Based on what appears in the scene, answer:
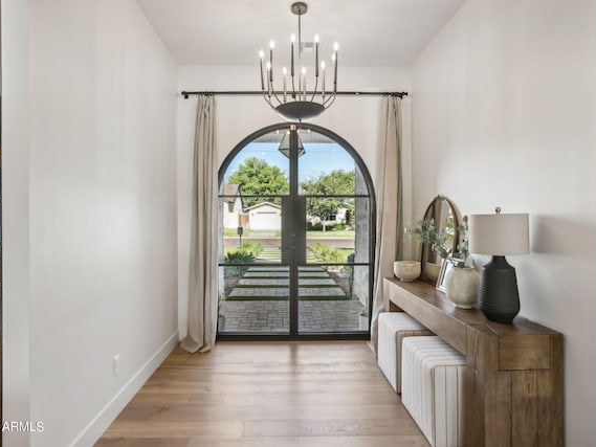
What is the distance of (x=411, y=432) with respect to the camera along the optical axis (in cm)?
222

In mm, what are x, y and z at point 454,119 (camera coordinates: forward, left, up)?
(2902, -1303, 865)

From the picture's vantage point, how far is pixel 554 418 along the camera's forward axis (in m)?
1.74

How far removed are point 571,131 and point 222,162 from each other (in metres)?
3.13

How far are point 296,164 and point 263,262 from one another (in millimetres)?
1161

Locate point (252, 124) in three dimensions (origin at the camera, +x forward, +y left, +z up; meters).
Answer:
(3.92, 0.50, 1.11)

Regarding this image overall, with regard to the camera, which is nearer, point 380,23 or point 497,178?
point 497,178

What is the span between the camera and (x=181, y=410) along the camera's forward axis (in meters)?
2.49

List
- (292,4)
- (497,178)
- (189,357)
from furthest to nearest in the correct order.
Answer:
1. (189,357)
2. (292,4)
3. (497,178)

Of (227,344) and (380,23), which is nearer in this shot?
(380,23)

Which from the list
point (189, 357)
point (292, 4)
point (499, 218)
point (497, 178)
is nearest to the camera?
point (499, 218)

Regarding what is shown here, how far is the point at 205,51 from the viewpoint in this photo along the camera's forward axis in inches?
141

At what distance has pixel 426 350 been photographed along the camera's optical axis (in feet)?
7.42

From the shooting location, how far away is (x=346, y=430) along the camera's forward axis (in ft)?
7.38

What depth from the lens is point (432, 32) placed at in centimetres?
320

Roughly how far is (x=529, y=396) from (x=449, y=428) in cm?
49

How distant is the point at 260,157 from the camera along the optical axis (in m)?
3.96

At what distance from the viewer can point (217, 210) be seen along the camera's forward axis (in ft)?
12.4

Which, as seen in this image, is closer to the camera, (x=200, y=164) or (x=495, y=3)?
(x=495, y=3)

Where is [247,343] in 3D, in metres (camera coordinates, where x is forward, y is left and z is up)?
(3.85, 0.55, -1.32)

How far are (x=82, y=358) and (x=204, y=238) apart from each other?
71.8 inches

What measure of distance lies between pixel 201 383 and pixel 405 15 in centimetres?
351

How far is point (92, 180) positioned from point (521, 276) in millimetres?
2629
